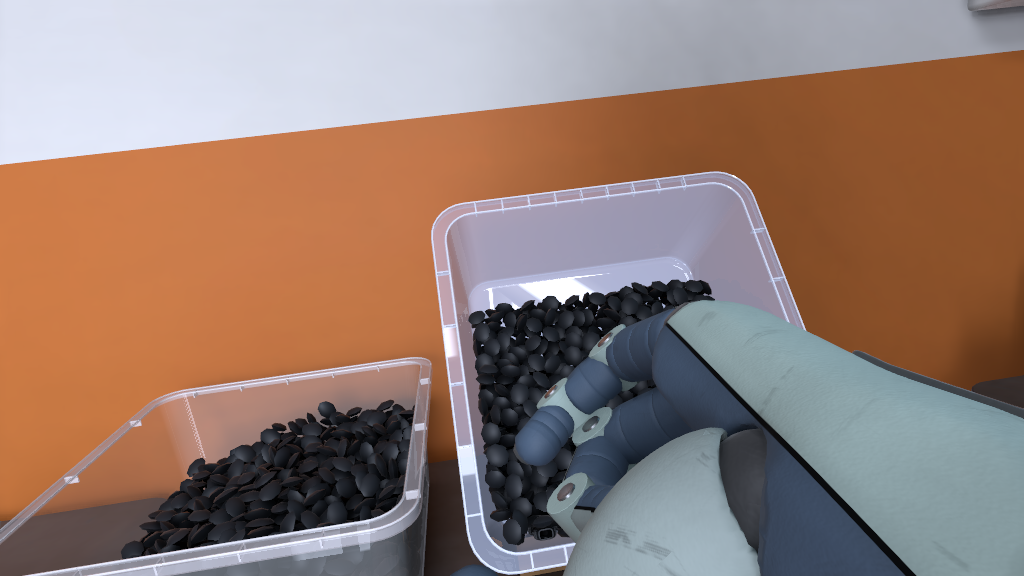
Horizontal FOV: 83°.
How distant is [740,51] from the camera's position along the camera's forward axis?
66.2 cm

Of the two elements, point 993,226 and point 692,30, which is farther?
point 993,226

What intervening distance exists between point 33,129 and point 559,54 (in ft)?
1.859

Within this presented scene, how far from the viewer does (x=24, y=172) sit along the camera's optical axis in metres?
0.615

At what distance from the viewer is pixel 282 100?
0.624 meters

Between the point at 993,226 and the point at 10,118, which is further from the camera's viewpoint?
the point at 993,226

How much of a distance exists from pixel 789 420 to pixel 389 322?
0.650 m

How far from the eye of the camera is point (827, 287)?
0.744 m

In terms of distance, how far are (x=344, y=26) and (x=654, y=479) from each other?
2.123 ft

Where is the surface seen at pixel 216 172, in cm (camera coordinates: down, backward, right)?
(-12.8, -63.5, -32.6)

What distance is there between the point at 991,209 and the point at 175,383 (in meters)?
1.045

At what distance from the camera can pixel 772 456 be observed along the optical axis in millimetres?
70

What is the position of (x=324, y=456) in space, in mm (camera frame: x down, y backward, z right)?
(165, -564, -184)

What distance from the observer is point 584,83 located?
25.70 inches

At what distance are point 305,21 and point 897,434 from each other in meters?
0.675

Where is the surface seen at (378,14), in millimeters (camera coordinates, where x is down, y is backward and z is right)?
(-292, -614, -143)

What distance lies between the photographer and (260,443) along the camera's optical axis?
0.618 meters

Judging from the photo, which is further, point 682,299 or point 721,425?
point 682,299

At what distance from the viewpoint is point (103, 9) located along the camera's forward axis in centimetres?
58.7

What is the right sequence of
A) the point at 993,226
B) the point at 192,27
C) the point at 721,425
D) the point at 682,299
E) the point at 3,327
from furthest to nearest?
the point at 993,226
the point at 3,327
the point at 192,27
the point at 682,299
the point at 721,425

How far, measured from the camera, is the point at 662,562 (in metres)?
0.073

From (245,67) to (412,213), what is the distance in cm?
23.1

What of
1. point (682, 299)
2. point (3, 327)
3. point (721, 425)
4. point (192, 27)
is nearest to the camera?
point (721, 425)
